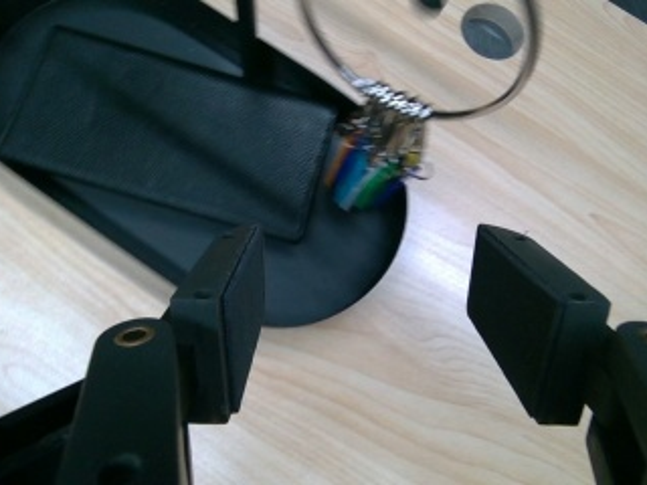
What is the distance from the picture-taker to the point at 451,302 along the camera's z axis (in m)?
0.283

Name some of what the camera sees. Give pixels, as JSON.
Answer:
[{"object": "key ring", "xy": [421, 51]}]

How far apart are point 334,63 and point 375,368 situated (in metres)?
0.207

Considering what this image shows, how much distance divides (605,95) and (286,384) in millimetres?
316

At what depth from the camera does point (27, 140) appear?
0.853 ft

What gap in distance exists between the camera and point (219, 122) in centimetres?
27.4

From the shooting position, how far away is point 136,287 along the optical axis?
26.8 cm

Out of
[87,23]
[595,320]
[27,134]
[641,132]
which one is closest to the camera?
[595,320]

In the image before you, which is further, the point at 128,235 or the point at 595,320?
the point at 128,235

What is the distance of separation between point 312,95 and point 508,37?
164mm

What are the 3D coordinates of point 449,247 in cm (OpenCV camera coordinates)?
(8.4, 0.3, 29.1)

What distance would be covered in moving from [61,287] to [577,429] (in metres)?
0.329

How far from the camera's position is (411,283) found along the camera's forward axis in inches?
11.16

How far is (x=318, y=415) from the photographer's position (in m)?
0.261

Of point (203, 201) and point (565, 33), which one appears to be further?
point (565, 33)

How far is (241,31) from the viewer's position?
10.11 inches

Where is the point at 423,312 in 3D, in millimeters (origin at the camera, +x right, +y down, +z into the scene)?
(64, 45, 280)

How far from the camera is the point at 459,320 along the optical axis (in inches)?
11.07
